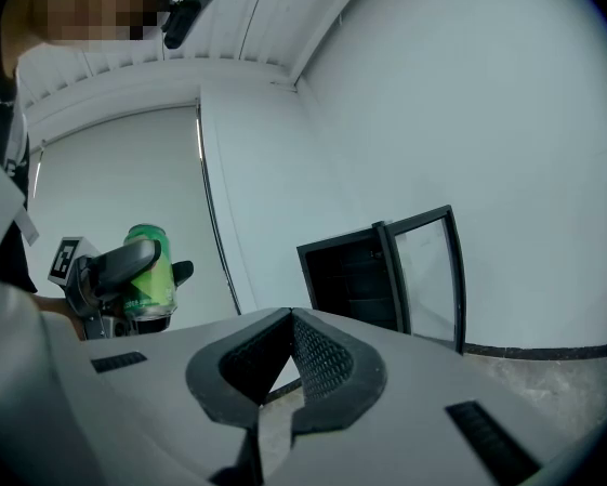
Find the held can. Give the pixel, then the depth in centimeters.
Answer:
(153,273), 14.6 centimeters

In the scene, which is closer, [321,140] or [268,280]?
[268,280]

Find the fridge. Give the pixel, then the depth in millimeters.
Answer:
(361,270), 848 millimeters

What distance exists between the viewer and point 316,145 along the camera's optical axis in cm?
136.5

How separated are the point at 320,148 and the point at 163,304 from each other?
159.1cm

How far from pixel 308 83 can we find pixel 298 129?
629 mm

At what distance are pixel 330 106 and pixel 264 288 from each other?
63.65 inches

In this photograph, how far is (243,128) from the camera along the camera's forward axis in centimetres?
107.1

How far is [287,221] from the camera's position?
114.5 cm

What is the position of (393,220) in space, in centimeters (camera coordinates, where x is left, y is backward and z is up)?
(-65.5, -111.2, 15.8)

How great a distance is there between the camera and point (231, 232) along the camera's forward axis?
957mm

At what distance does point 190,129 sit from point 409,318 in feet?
6.196

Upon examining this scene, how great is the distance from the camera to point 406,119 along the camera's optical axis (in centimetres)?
80.3

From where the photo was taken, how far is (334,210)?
134.9 centimetres

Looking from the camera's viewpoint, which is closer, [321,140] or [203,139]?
[203,139]

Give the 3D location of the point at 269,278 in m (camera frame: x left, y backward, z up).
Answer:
(0.217, -1.042, -0.235)

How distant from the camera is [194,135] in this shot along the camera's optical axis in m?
1.049

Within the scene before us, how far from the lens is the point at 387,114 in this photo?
88.0 cm

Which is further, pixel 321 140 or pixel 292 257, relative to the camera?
pixel 321 140
